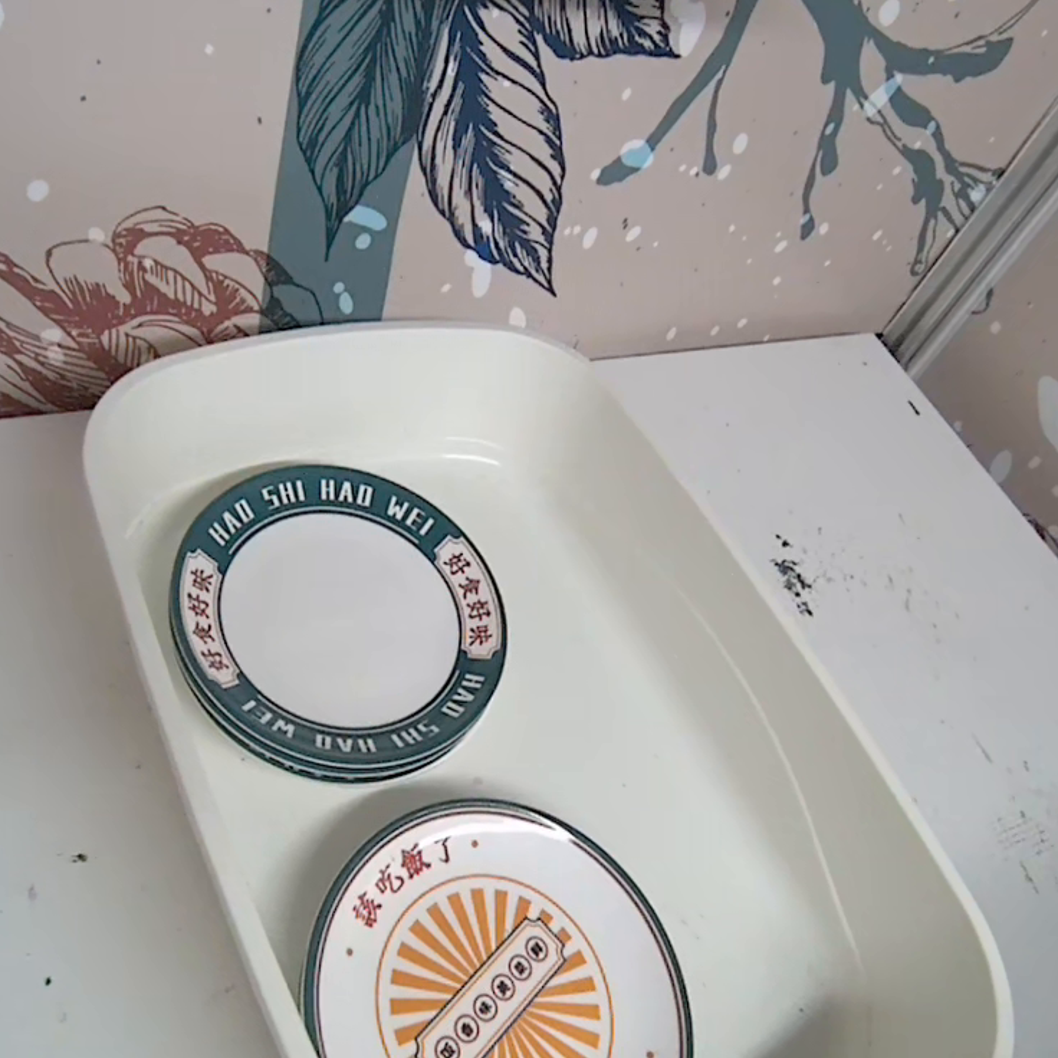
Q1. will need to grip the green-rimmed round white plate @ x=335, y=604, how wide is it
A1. ~0.180 meters.

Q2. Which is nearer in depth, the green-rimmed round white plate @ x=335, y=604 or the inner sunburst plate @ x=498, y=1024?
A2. The inner sunburst plate.

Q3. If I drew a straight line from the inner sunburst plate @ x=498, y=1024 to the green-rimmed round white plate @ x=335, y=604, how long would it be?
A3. ~0.219 meters.

